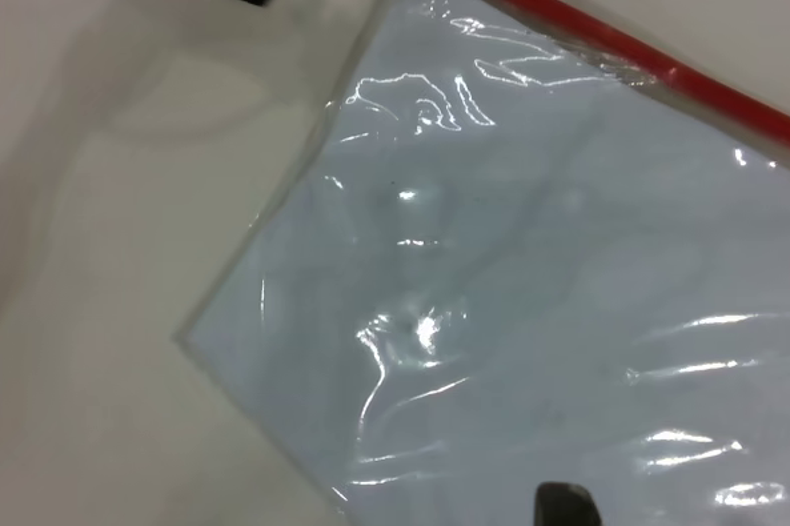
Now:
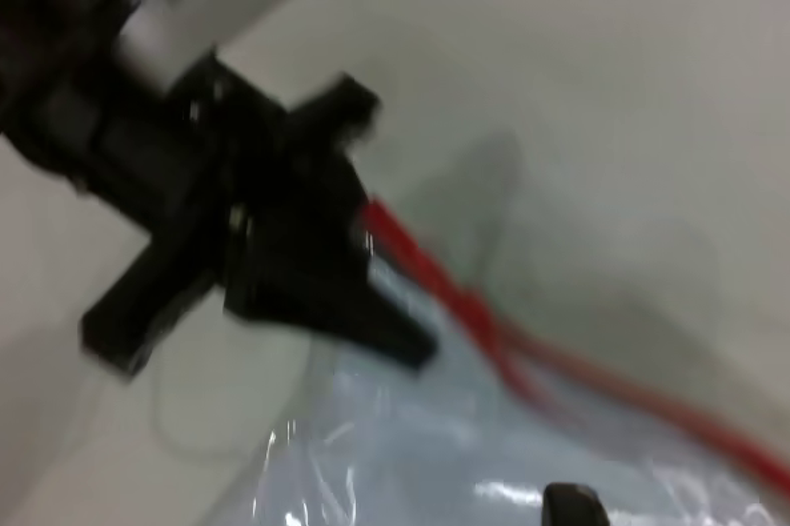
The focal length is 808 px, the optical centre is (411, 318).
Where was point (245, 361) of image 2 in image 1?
[238, 165]
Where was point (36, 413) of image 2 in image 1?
[35, 245]
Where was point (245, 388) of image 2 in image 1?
[242, 189]
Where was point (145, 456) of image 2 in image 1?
[154, 263]
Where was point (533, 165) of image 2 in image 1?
out of view
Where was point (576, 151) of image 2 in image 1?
out of view
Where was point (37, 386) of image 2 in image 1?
[31, 221]
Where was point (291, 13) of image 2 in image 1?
out of view
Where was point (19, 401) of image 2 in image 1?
[14, 237]
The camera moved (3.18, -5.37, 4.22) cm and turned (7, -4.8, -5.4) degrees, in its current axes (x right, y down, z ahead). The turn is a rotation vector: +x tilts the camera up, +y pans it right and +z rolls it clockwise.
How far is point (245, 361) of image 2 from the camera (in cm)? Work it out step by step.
Same point in image 1: (238, 165)
Lens distortion: small
Corrected for the turn = (238, 165) rotated by (-7, 4.8, 5.4) degrees = (320, 255)
Disparity in y = 255 - 361 = -106 px
Pixels from centre = 255 - 318 = -63 px
Depth = (focal length * move down - pixels from centre * move ahead) / disparity = (808 * (-5.37) - (-63) * 4.22) / (-106) = (-4338.96 - (-265.86)) / (-106) = -4073.1 / (-106) = 38.4 cm
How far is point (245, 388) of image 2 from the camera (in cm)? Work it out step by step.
Same point in image 1: (242, 189)
Lens distortion: small
Corrected for the turn = (242, 189) rotated by (-7, 4.8, 5.4) degrees = (321, 278)
Disparity in y = 278 - 388 = -110 px
Pixels from centre = 278 - 318 = -40 px
Depth = (focal length * move down - pixels from centre * move ahead) / disparity = (808 * (-5.37) - (-40) * 4.22) / (-110) = (-4338.96 - (-168.8)) / (-110) = -4170.16 / (-110) = 37.9 cm
